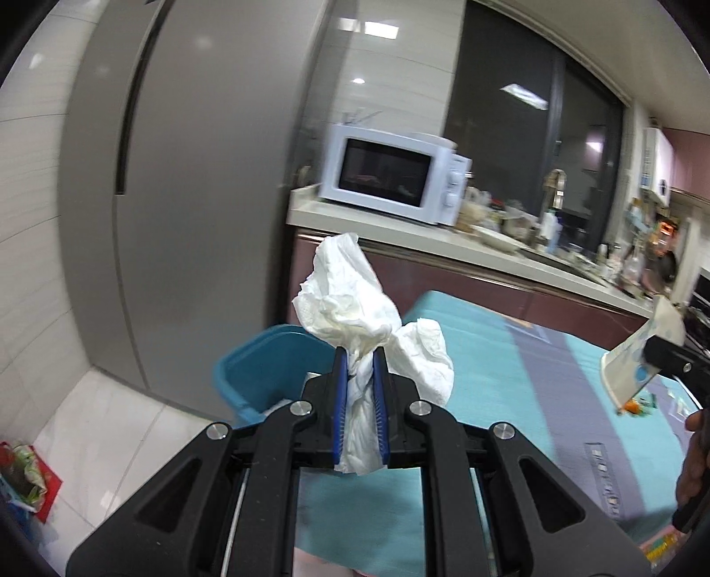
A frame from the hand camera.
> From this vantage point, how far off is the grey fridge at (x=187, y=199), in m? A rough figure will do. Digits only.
0.58
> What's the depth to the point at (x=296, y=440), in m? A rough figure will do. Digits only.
0.07
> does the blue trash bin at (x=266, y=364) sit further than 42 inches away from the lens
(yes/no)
No.
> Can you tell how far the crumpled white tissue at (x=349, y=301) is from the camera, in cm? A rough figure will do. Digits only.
13
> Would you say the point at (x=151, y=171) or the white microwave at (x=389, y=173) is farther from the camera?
white microwave at (x=389, y=173)
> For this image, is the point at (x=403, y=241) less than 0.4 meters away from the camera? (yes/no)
No.
